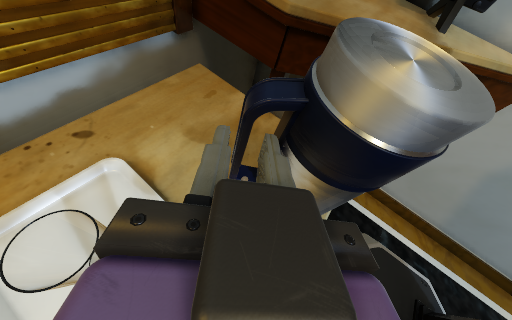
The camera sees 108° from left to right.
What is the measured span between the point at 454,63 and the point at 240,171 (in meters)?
0.211

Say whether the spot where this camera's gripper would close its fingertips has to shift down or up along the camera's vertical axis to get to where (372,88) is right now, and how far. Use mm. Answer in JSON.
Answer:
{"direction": "up", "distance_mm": 22}

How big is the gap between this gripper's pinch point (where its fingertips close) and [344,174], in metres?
0.080

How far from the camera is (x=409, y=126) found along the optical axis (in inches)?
3.73

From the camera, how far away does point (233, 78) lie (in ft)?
2.746

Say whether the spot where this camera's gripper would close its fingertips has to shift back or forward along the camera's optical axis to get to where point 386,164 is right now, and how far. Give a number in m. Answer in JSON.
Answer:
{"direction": "back", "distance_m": 0.042}

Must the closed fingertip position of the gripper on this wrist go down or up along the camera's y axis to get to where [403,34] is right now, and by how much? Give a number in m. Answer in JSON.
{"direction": "up", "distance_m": 0.075}

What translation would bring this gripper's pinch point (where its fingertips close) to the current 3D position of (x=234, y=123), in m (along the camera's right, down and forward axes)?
(-0.042, -0.074, 0.290)

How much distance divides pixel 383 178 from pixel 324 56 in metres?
0.092

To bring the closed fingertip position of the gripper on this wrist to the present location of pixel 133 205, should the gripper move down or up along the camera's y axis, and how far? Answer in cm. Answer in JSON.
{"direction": "down", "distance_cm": 3.0}

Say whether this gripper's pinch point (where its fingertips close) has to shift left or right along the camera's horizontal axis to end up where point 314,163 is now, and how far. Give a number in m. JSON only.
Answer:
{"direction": "right", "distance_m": 0.054}

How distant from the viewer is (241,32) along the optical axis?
418 millimetres

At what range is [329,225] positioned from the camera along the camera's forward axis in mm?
78

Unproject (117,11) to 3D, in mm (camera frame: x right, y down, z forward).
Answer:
(-251, -269, 339)

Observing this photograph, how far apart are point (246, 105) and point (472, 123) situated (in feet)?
0.426

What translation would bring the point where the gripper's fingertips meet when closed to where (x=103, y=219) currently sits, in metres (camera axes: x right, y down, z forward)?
(-0.224, 0.104, 0.128)

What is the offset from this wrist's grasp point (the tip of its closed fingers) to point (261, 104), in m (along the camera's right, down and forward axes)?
(0.013, -0.026, -0.025)

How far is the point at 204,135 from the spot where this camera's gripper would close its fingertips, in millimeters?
276

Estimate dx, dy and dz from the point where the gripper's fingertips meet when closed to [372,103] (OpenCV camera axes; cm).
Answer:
(6.9, -1.6, -6.1)

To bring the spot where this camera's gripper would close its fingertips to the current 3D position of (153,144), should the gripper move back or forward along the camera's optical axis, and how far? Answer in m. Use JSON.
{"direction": "forward", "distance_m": 0.214}
